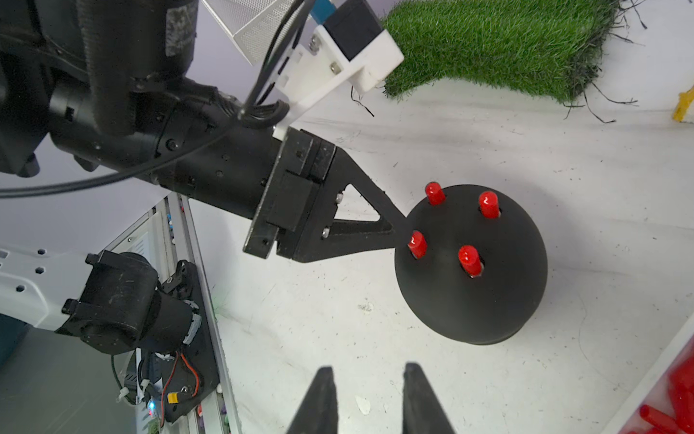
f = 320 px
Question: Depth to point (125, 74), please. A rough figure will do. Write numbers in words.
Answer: fourteen centimetres

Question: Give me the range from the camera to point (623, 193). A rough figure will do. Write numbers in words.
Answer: twenty-nine centimetres

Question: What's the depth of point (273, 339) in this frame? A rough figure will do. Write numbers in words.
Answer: thirty-nine centimetres

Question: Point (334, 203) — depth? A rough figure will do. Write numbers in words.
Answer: nineteen centimetres

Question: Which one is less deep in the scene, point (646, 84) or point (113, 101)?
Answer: point (113, 101)

